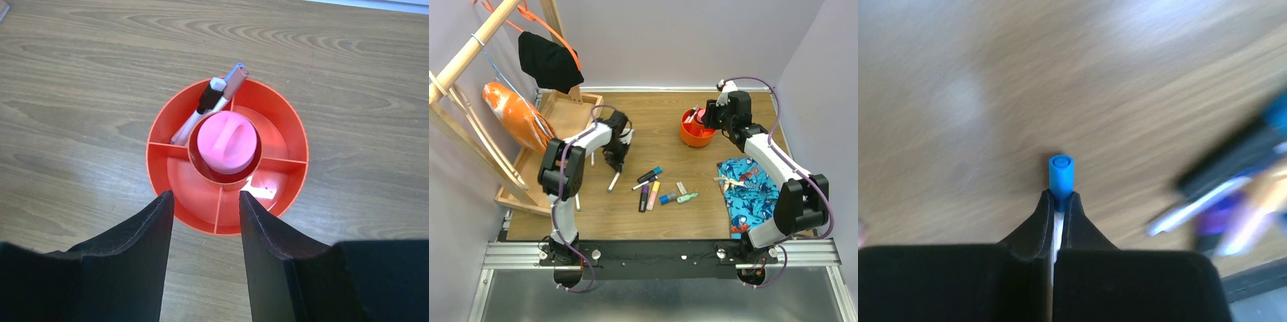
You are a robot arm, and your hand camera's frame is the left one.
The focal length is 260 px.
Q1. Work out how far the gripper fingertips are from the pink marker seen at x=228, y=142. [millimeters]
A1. 46 mm

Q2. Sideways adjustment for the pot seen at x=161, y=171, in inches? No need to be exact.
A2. left: 2 in

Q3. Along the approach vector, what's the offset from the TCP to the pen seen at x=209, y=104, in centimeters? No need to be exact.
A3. 12 cm

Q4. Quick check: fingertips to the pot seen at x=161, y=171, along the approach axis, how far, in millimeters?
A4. 85 mm

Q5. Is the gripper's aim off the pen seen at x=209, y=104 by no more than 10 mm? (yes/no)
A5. no

